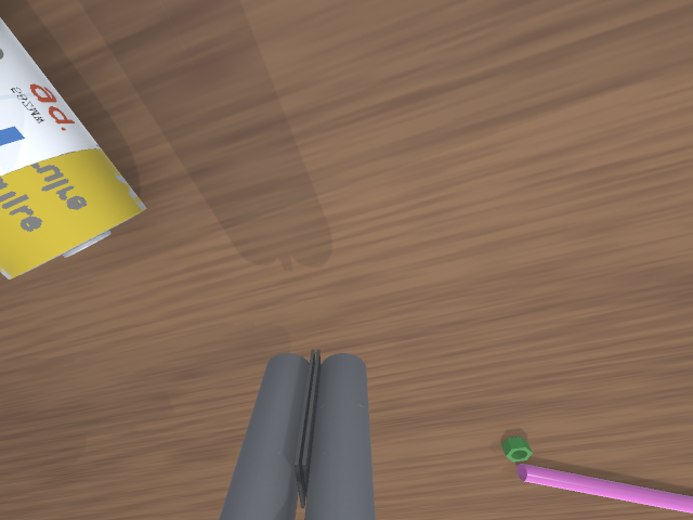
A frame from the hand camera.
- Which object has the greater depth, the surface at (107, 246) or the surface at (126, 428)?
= surface at (126, 428)
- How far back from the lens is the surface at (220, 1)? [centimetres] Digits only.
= 7.0
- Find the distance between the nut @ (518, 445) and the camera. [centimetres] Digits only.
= 13.3
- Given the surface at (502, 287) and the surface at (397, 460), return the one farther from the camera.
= surface at (397, 460)
